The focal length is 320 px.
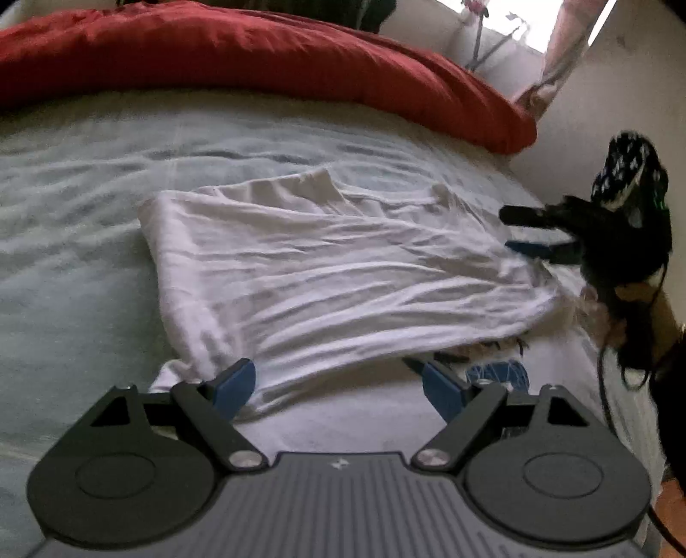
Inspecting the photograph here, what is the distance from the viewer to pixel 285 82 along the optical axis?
39.5 centimetres

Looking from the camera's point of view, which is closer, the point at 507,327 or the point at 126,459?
the point at 126,459

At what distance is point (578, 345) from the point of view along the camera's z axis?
0.277m

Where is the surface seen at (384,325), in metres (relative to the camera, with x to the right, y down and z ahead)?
(0.028, 0.022, 0.193)

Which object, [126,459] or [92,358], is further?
[92,358]

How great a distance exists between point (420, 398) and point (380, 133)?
38.8 cm

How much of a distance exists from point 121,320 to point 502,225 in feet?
1.335

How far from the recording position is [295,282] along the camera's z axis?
19.3 cm

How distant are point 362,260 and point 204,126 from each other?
23.0cm

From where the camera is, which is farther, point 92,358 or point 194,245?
point 194,245

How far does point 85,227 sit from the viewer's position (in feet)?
0.534

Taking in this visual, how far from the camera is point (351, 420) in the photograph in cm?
14.8

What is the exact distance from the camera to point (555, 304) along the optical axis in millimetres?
280

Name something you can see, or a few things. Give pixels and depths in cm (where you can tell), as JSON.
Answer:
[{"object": "white sweatshirt", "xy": [335, 275], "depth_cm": 20.8}, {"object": "bed sheet", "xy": [64, 258]}, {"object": "red duvet", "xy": [266, 56], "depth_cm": 35.5}]

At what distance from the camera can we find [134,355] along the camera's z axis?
131 mm

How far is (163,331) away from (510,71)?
93.31 inches

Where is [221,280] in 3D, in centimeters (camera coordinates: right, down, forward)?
(-6.8, -0.5, 17.5)

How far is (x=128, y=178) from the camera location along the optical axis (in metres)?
0.206
